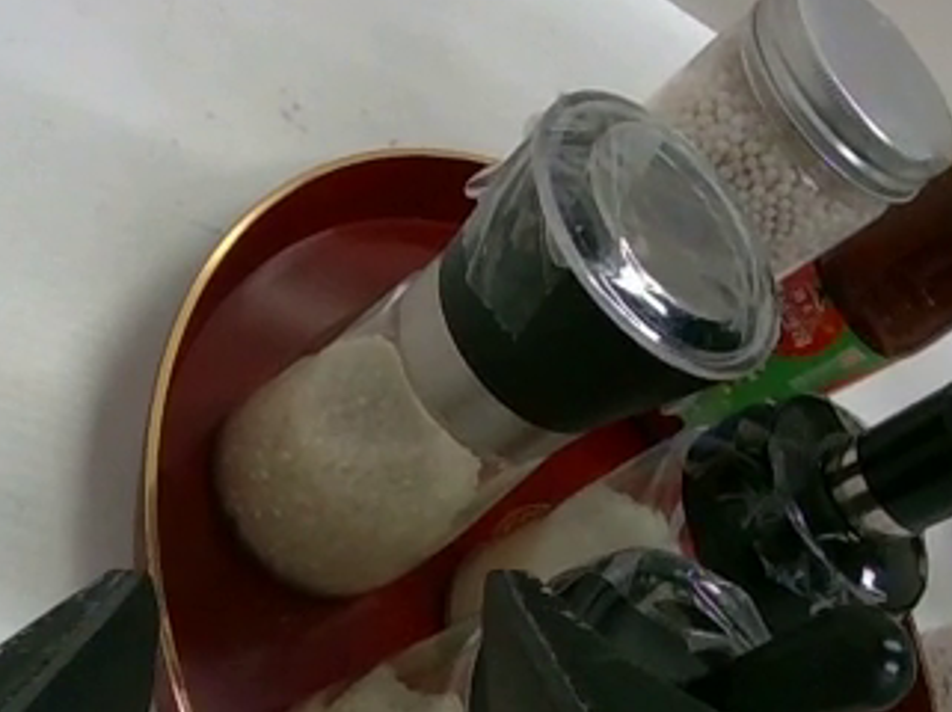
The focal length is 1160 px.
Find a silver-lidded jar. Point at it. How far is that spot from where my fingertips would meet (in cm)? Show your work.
Where the fingertips would meet: pixel (315, 596), depth ≈ 14.9 cm
Silver-lidded jar: pixel (811, 102), depth ≈ 25.2 cm
Ahead = object depth - fingertip depth = 25.2 - 14.9 = 10.3 cm
Right of the fingertips ≈ 10.5 cm
Down from the fingertips ≈ -9.7 cm
Total distance = √(ahead² + right² + down²) = √(10.3² + 10.5² + (-9.7)²) = 17.6 cm
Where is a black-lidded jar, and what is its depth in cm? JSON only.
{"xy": [600, 289], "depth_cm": 19.9}
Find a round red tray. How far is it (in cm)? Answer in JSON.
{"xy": [336, 235], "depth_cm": 36.3}
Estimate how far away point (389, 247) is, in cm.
37.6
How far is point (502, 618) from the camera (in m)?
0.139
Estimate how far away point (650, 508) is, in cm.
26.7
